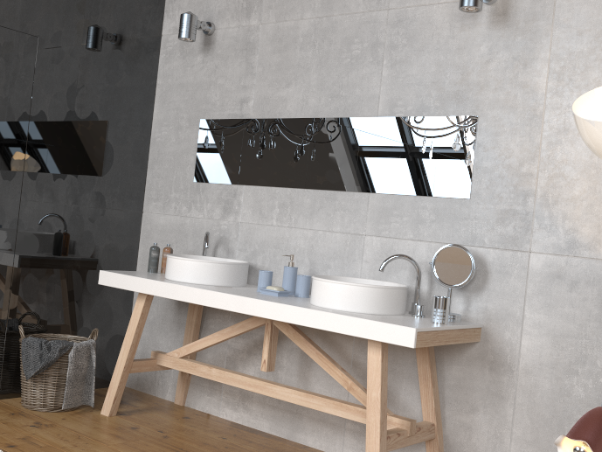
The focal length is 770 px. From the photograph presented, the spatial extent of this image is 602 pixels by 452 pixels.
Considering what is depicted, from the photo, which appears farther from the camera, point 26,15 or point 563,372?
point 26,15

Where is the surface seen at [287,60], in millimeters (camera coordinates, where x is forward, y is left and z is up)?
(4248, 71, 905)

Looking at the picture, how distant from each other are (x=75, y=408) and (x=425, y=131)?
2.39 metres

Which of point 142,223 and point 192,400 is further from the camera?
point 142,223

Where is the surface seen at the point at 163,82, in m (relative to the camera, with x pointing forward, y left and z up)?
(4.91, 0.86, 0.90)

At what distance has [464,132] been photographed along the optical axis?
3.51 m

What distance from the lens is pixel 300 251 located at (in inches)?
161

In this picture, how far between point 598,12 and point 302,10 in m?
1.63

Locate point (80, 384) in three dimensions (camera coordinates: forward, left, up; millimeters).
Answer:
(4201, 1179, -848)

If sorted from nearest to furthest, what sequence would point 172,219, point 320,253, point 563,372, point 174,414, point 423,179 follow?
1. point 563,372
2. point 423,179
3. point 320,253
4. point 174,414
5. point 172,219

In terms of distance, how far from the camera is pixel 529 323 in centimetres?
326

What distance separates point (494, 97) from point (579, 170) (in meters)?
0.52

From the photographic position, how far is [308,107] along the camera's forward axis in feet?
13.5

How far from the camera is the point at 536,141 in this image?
3293 mm

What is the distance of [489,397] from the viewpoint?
3350 mm

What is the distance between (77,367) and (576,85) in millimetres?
2852

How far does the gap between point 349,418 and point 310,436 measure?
56cm

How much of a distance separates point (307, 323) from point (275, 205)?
1.08m

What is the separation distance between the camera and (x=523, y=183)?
10.9ft

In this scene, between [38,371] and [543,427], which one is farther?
[38,371]

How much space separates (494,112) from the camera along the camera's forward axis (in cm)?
343

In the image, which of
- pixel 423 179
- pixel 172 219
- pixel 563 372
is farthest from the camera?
pixel 172 219

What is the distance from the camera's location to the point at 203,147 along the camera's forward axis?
462cm
